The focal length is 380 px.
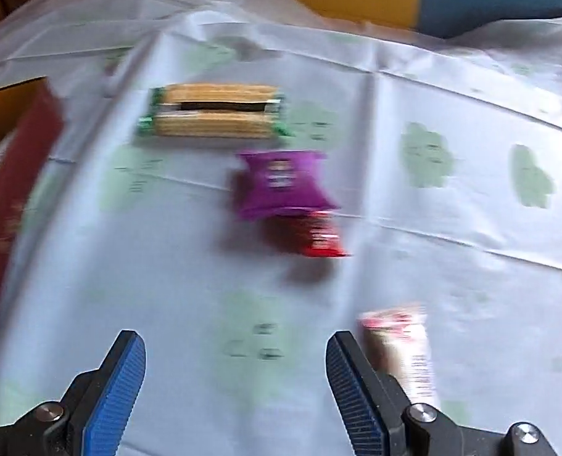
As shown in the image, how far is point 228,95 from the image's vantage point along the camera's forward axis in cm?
27.6

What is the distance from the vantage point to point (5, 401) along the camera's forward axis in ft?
0.511

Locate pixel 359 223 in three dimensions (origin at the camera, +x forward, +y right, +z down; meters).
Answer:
(0.236, 0.050, -0.003)

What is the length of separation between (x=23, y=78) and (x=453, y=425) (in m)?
0.498

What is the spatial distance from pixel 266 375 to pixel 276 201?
96 millimetres

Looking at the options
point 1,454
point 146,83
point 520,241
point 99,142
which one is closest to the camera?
point 1,454

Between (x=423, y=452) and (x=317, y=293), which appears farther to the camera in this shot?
(x=317, y=293)

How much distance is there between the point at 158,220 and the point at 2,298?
12.1 centimetres

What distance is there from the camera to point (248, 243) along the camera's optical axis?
8.90 inches

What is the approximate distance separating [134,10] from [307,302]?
0.467 metres

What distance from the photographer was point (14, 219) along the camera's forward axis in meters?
0.214

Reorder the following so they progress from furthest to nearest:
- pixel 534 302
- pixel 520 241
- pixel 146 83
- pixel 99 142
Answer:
pixel 146 83
pixel 99 142
pixel 520 241
pixel 534 302

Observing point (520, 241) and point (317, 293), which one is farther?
point (520, 241)

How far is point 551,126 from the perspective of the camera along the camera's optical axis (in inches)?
11.82

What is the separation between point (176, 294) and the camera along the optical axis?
0.206 metres

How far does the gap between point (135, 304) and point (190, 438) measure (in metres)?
0.082

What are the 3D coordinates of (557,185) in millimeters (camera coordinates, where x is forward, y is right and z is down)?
(261, 237, -37)

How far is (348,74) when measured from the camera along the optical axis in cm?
32.2

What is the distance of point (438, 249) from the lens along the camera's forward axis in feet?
0.747

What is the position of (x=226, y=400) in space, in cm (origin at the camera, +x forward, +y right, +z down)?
(17.4, -2.5, 8.6)

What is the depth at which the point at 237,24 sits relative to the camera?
376 mm

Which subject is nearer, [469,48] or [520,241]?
[520,241]

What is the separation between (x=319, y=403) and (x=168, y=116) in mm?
217
